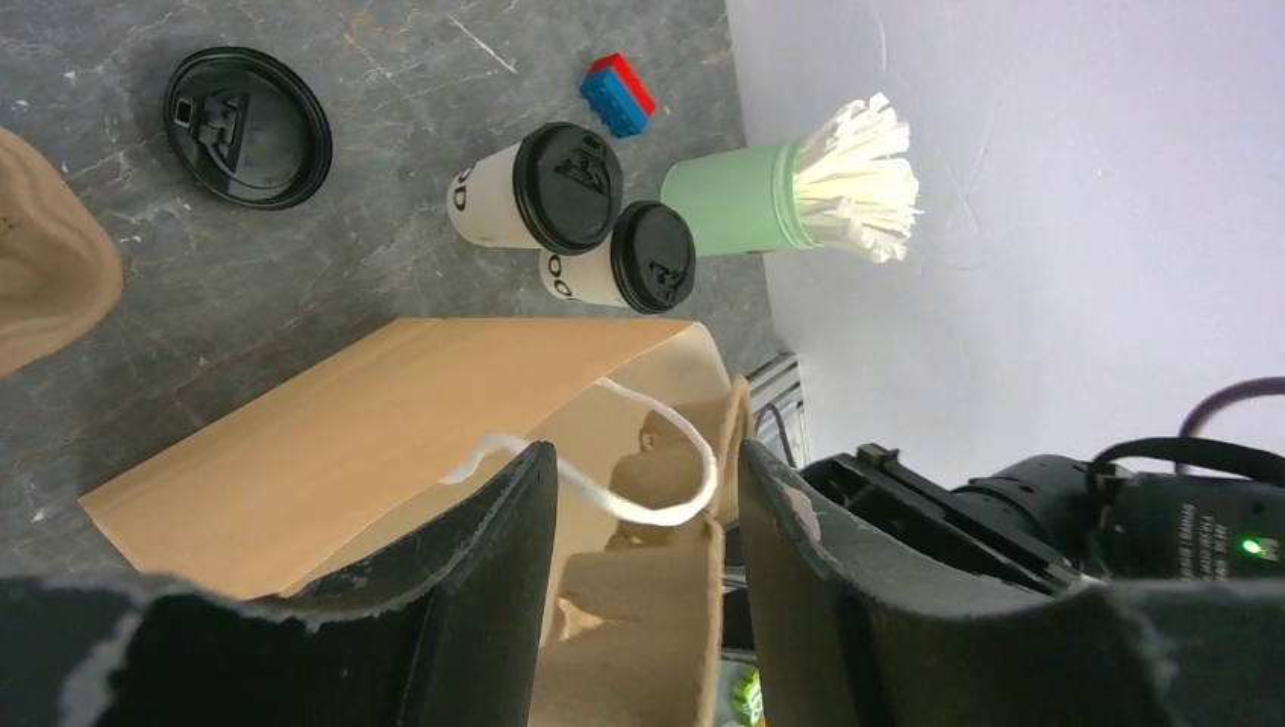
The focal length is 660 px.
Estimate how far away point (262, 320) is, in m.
0.408
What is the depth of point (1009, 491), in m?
0.275
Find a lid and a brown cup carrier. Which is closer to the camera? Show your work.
Lid: at (247, 129), depth ~ 38.9 cm
Brown cup carrier: at (59, 258), depth ~ 28.7 cm
Depths: 28.7 < 38.9
Answer: brown cup carrier
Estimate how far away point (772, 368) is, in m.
0.883
